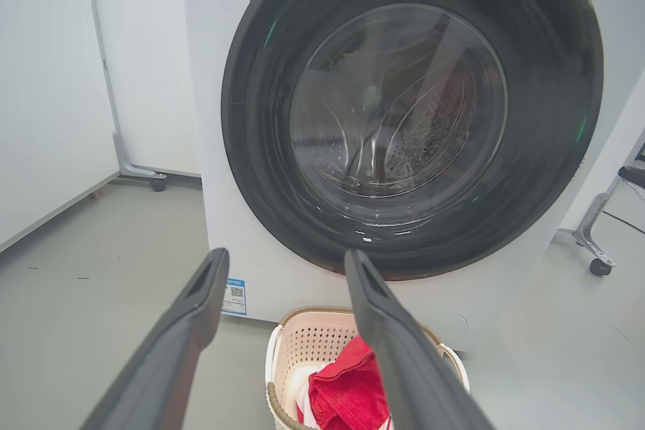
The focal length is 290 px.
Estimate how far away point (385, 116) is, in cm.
42.4
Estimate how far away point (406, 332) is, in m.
0.068
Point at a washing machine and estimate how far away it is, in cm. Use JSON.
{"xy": [396, 114], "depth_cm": 41.9}
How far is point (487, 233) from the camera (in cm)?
41.4
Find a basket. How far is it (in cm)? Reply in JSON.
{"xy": [314, 332], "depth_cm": 55.1}
